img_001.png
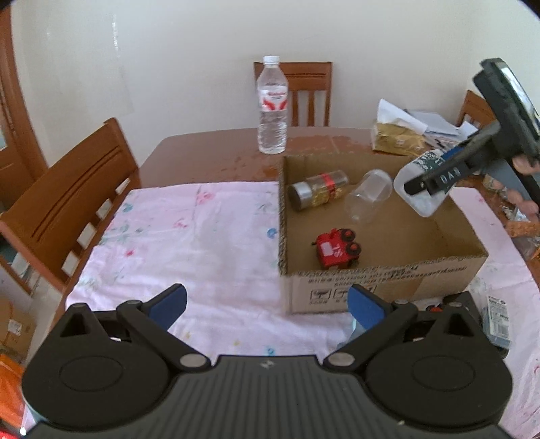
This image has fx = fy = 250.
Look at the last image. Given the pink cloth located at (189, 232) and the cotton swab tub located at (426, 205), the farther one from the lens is the pink cloth.
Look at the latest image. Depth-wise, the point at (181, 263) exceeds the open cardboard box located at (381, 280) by 100 millimeters.
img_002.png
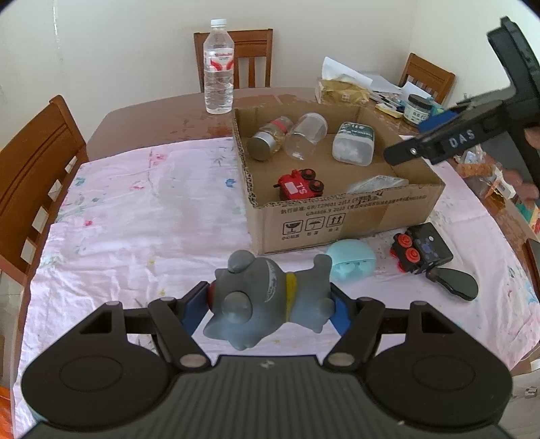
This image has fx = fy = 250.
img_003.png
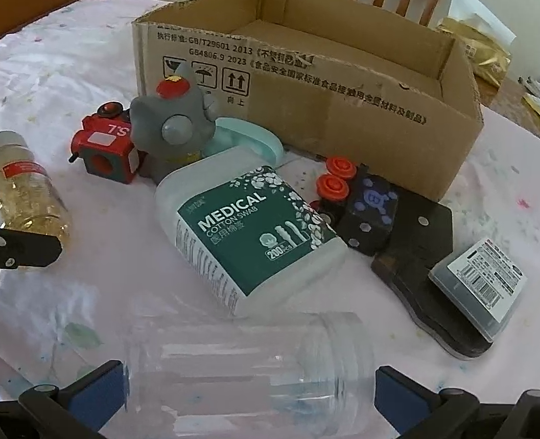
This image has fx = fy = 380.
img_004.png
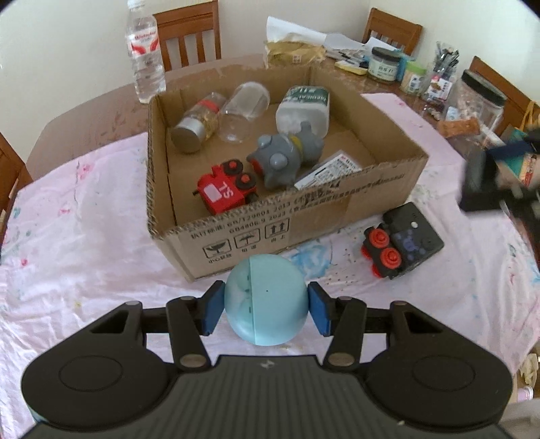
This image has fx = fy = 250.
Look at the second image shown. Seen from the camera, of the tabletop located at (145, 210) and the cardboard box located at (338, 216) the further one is the tabletop.
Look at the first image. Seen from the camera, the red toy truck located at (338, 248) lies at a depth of 281 millimeters.
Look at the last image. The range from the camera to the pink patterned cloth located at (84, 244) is 227 millimeters.
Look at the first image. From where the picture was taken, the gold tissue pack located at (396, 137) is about 515 millimeters away.
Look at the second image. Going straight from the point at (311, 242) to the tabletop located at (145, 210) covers 220 millimeters.
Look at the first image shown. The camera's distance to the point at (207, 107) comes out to 1213 millimeters.
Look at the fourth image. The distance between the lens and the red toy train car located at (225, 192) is 215 millimeters.
